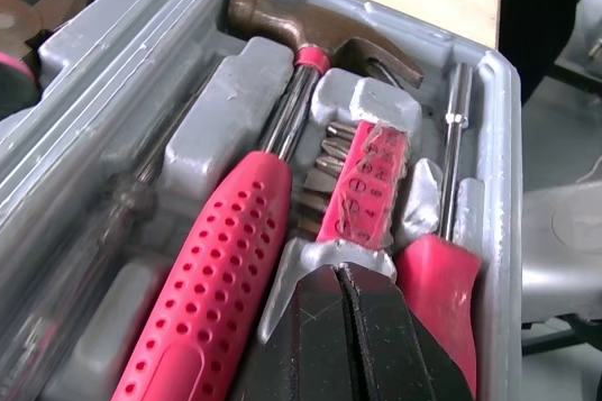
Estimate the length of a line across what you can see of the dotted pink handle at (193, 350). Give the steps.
Actual size ≈ 2.1 cm
Opposite edges: (146, 326), (234, 371)
Apparent size = √((234 - 146)² + (371 - 326)²) = 99 px
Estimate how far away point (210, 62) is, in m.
0.14
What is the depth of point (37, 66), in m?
0.12
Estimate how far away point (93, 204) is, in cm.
10.5
